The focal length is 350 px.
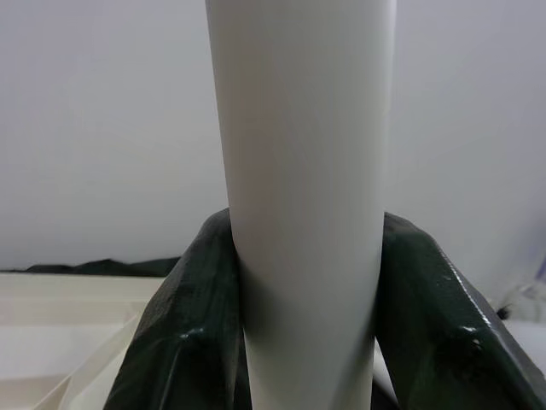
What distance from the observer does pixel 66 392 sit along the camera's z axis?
372 mm

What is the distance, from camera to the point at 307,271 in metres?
0.066

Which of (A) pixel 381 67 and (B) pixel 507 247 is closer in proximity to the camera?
(A) pixel 381 67

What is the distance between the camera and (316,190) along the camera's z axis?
0.203 feet

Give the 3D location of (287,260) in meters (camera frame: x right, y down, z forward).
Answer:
(0.002, 0.011, 0.066)

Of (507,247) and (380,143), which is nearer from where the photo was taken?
(380,143)

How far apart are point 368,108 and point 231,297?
43 millimetres

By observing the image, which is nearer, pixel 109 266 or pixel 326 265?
pixel 326 265

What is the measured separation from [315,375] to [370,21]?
7.2 cm

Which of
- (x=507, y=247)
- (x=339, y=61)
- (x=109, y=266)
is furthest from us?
(x=507, y=247)

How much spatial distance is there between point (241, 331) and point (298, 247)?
0.033 metres

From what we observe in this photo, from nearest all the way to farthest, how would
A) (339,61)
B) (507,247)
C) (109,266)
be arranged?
(339,61)
(109,266)
(507,247)

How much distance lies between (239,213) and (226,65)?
28 mm

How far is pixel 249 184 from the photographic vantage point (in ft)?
0.211

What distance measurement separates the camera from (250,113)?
61 mm

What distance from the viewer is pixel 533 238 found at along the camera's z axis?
873 millimetres

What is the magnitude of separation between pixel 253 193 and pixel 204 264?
17 millimetres

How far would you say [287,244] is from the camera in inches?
2.55

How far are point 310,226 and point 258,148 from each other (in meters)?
0.017

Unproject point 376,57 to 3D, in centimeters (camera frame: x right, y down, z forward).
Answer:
(1.8, -2.6, 6.1)

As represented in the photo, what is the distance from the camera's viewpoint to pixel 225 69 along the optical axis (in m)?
0.063

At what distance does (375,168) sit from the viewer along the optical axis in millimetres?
66

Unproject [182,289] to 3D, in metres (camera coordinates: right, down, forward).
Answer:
(-0.017, 0.015, 0.060)
